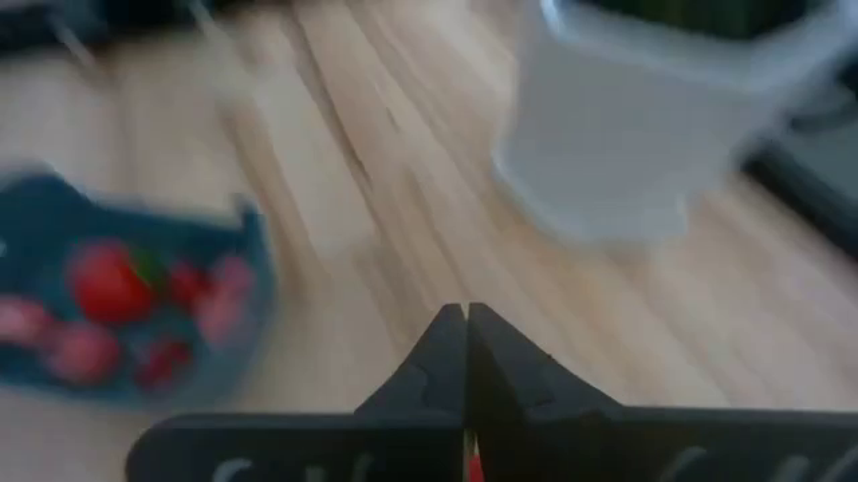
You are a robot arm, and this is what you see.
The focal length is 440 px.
Tell me the width of the small red fruit at (x=82, y=355) in the real world. (in m) A rough figure will do.
~0.04 m
From this vantage point, how far off is the small red fruit at (x=82, y=355) in m? A rough figure will do.
~0.21 m
